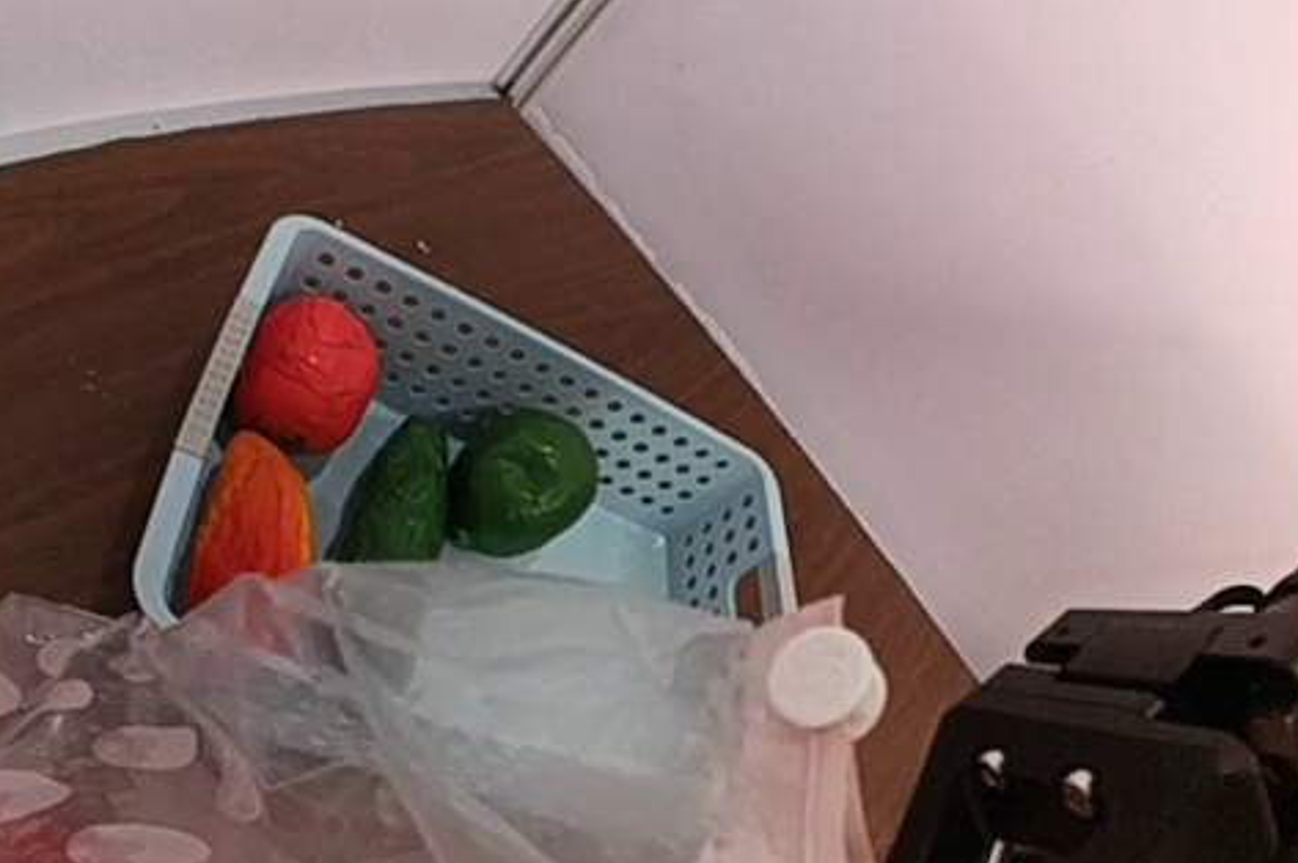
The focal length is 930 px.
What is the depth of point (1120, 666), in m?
0.137
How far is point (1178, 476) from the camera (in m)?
0.634
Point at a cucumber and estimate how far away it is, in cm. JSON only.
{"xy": [394, 523], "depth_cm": 37.9}
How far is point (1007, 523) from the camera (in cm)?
71.6
